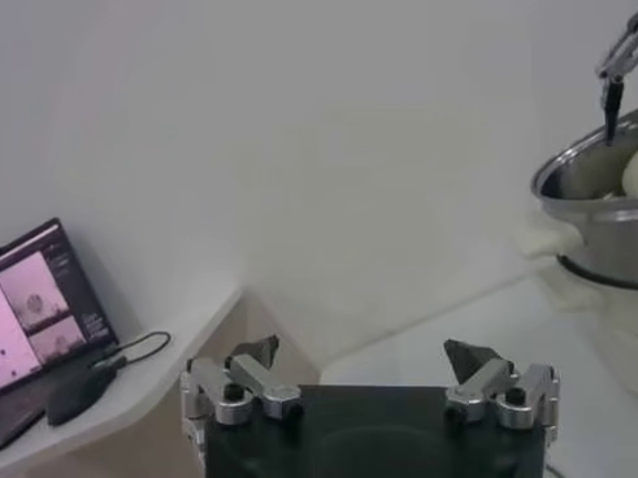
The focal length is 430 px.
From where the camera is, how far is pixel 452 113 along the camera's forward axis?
25.56 inches

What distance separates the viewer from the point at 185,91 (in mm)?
706

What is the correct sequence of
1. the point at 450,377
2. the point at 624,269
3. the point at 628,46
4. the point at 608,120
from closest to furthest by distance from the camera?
the point at 624,269 → the point at 628,46 → the point at 608,120 → the point at 450,377

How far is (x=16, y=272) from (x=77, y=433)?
18.22 inches

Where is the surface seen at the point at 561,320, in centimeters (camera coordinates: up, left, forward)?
(-10.9, -32.8, 55.2)

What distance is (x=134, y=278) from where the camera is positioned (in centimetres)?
81.0

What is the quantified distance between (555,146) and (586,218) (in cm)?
38.2

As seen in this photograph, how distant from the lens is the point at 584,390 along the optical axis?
0.433 m

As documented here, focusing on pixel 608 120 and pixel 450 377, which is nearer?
pixel 608 120

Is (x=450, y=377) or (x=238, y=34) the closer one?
(x=450, y=377)

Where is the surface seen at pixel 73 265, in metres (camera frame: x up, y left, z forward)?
(-0.047, 0.433, 0.781)

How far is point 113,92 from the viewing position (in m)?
0.726

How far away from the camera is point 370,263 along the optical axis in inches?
28.77

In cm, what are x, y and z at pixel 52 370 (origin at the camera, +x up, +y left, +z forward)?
(-24.2, 48.7, 81.0)

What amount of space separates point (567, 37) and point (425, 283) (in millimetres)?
431

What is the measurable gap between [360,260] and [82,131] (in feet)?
1.715

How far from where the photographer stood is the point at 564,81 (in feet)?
2.009

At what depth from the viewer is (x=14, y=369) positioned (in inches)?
32.89

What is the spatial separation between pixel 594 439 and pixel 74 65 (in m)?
0.880

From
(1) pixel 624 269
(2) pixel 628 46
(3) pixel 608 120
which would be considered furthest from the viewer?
(3) pixel 608 120

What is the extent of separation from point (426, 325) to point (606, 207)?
46.1cm

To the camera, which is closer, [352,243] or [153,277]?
[352,243]

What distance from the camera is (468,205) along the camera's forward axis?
0.681 metres
